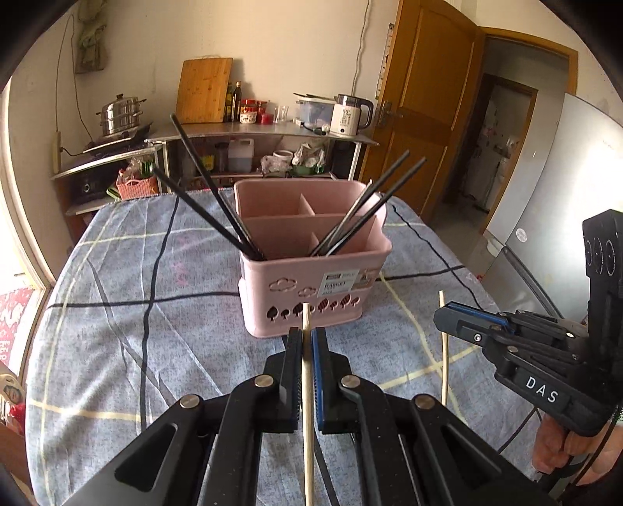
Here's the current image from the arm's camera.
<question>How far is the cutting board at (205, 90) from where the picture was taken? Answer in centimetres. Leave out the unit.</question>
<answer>100.2</answer>
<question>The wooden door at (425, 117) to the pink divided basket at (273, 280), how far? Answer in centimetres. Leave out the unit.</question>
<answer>159.7</answer>
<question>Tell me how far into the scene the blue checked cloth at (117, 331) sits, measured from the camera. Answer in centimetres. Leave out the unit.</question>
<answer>21.5</answer>
